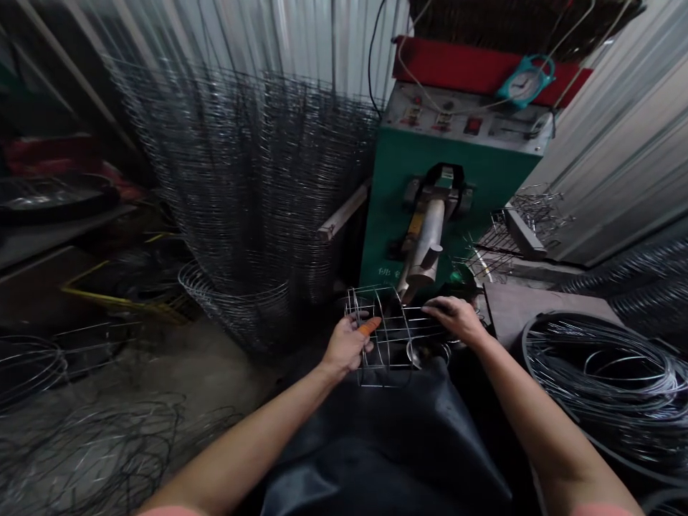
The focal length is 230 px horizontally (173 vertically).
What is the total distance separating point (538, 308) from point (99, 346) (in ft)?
4.80

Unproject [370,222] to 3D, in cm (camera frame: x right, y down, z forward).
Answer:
(8.6, -14.8, 71.7)

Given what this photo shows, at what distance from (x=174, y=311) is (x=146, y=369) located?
290 millimetres

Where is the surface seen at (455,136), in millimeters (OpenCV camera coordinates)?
(230, -332, 441)

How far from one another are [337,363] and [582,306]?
34.38 inches

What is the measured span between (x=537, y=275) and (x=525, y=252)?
4.742 feet

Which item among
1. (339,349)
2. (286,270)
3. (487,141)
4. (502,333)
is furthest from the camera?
(286,270)

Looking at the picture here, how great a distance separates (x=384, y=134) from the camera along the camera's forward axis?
0.48m

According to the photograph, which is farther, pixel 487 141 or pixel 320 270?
pixel 320 270

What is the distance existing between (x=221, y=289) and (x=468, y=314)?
793mm

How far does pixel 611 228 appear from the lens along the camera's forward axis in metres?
1.03

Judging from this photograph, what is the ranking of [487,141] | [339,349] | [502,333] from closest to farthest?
1. [339,349]
2. [487,141]
3. [502,333]

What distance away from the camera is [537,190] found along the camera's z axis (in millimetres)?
921

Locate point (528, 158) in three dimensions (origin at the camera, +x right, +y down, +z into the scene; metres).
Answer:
(0.384, -0.277, 0.419)

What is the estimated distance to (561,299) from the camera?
0.66m

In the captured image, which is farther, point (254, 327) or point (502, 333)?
point (254, 327)

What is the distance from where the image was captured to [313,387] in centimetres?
30.8

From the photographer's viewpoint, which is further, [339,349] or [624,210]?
[624,210]

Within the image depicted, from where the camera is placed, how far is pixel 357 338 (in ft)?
1.12

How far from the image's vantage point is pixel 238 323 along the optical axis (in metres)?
0.81

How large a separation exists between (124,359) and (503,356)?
1343 mm

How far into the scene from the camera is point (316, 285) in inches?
36.83

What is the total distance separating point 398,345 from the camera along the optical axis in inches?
35.98
